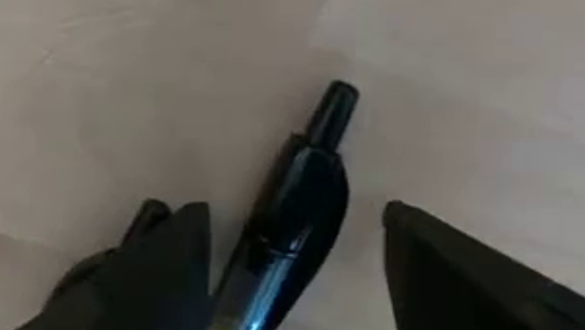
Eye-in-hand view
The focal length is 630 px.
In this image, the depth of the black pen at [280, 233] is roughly 105 millimetres.
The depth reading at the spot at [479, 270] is 81 millimetres.
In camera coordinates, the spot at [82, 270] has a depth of 101 millimetres.
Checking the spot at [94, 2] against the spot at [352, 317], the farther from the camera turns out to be the spot at [352, 317].
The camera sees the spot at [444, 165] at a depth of 111 millimetres.
